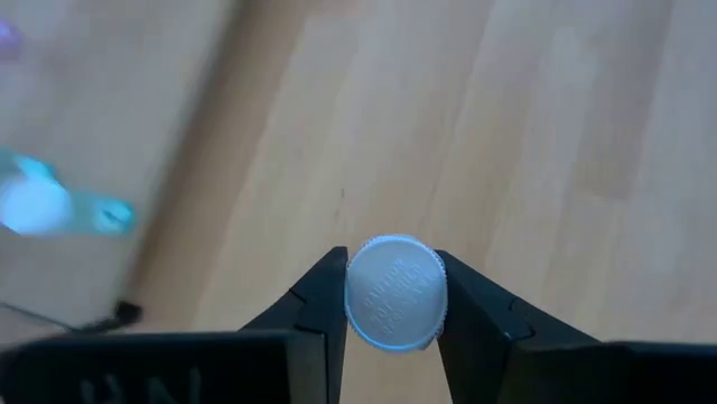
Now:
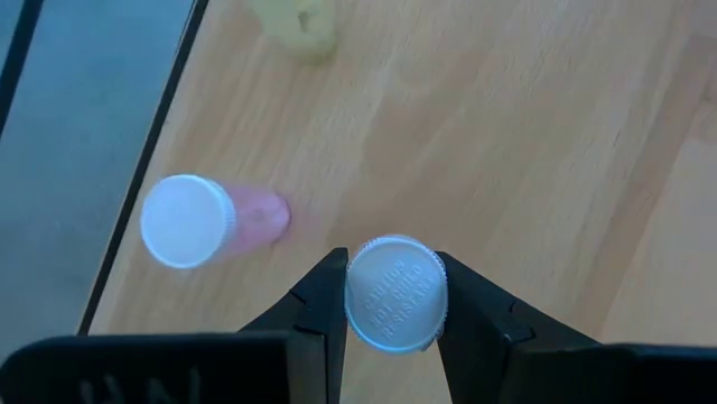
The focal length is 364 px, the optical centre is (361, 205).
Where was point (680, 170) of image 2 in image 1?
[306, 28]
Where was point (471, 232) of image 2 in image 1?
[133, 38]
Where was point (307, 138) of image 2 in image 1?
out of view
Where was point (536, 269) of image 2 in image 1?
[172, 57]
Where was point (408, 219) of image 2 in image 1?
[94, 33]
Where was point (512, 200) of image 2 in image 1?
[158, 18]
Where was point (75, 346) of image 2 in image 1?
on the gripper
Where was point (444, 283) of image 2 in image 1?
on the gripper
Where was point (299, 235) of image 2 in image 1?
[19, 46]
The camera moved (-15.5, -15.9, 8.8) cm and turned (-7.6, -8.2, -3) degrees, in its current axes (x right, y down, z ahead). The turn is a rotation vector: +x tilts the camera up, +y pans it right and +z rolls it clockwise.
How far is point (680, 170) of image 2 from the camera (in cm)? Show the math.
In image 1: (306, 28)
Lens distortion: small
Without the rotation = (306, 28) rotated by (7.6, 8.2, 3) degrees = (368, -36)
Disparity in x = 368 - 680 = -312 px
Pixels from centre = 368 - 361 = 7 px
Depth = (focal length × move right - pixels from centre × move ahead) / disparity = (364 × (-15.5) - 7 × 8.8) / (-312) = (-5642 - 61.6) / (-312) = -5703.6 / (-312) = 18.3 cm
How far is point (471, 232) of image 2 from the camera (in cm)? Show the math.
In image 1: (133, 38)
Lens distortion: small
Without the rotation = (133, 38) rotated by (7.6, 8.2, 3) degrees = (197, -20)
Disparity in x = 197 - 471 = -274 px
Pixels from centre = 197 - 361 = -164 px
Depth = (focal length × move right - pixels from centre × move ahead) / disparity = (364 × (-15.5) - (-164) × 8.8) / (-274) = (-5642 - (-1443.2)) / (-274) = -4198.8 / (-274) = 15.3 cm
